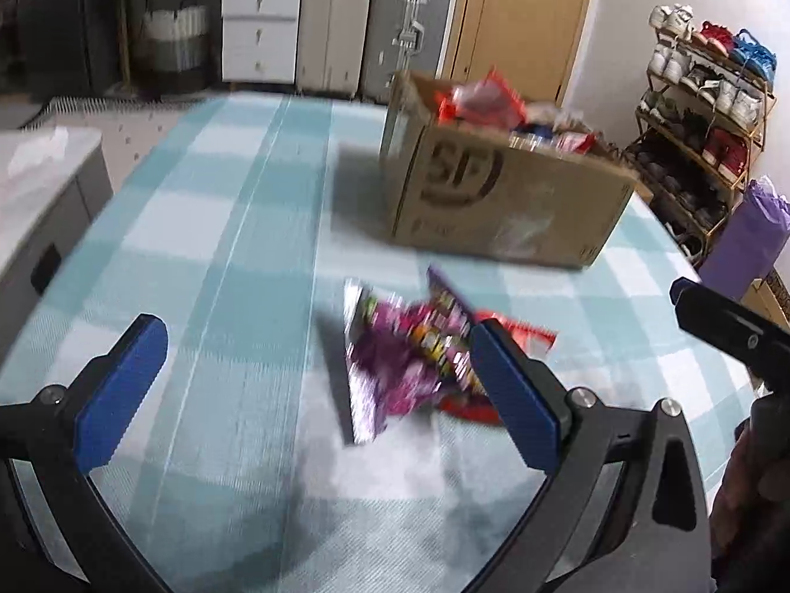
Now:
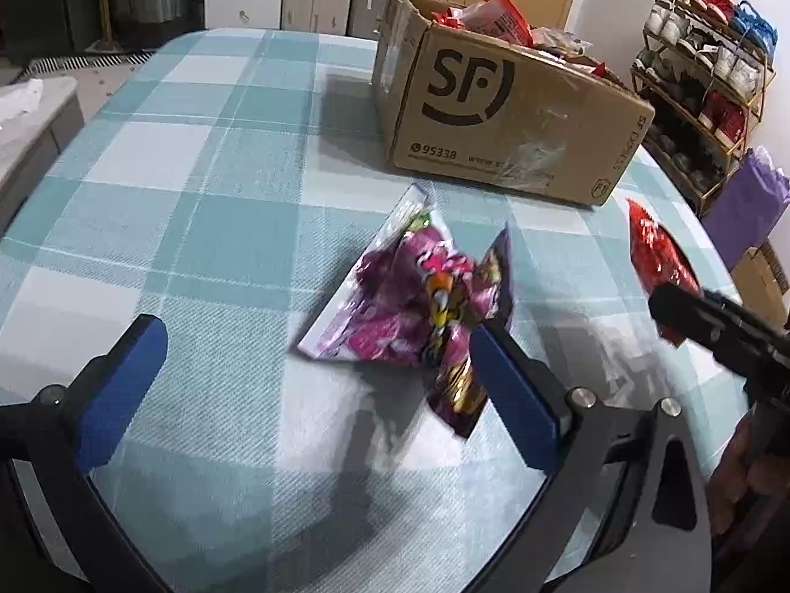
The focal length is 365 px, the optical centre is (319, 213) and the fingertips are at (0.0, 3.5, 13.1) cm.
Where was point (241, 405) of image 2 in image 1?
[261, 443]
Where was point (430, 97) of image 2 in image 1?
[428, 184]
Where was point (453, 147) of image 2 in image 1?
[449, 224]
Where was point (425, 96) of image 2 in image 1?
[423, 183]
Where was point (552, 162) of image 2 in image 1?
[540, 233]
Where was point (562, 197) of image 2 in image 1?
[553, 261]
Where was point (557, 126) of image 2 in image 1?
[544, 201]
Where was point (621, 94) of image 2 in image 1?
[605, 167]
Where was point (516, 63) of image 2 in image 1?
[504, 152]
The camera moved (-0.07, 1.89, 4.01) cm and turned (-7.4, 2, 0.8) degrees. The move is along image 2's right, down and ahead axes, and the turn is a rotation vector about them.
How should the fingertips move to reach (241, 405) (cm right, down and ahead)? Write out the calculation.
In image 1: (261, 443)
Lens distortion: too large to triangulate
Estimated depth ≈ 15.0 cm
Right of the camera ≈ -3.6 cm
Down from the camera ≈ 8.9 cm
From the fingertips = (right, down, depth) - fingertips = (-3.6, 8.9, 15.0) - (0.0, 3.5, 13.1) = (-3.6, 5.4, 1.9) cm
Between the fingers? no
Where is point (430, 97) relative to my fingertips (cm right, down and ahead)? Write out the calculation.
In image 1: (428, 184)
Lens distortion: too large to triangulate
Estimated depth ≈ 23.2 cm
Right of the camera ≈ 7.6 cm
Down from the camera ≈ -7.9 cm
From the fingertips = (right, down, depth) - fingertips = (7.6, -7.9, 23.2) - (0.0, 3.5, 13.1) = (7.6, -11.4, 10.1) cm
Between the fingers? no
